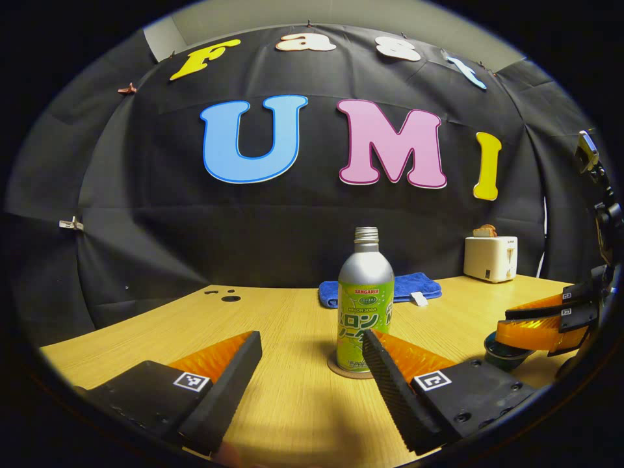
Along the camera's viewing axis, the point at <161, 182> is 52.2 centimetres out.
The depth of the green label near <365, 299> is 19.0 centimetres.
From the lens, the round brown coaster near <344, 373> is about 19.9 centimetres away.
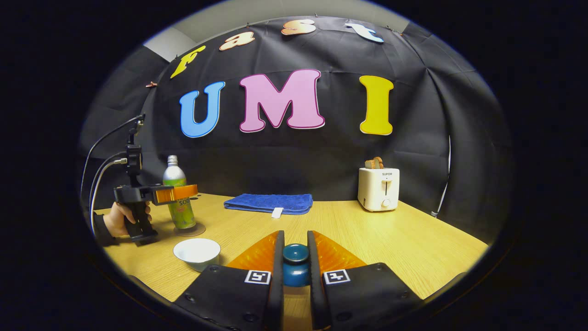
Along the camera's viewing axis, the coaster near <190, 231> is 30.2 centimetres out.
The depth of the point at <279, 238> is 12.4 centimetres.
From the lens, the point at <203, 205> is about 58.7 centimetres away.
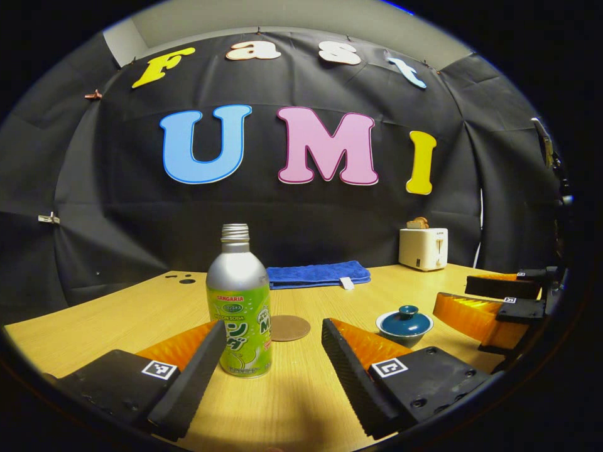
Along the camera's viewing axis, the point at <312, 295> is 48.5 centimetres out.
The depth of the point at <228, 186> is 59.8 centimetres.
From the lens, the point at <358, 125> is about 61.5 centimetres away.
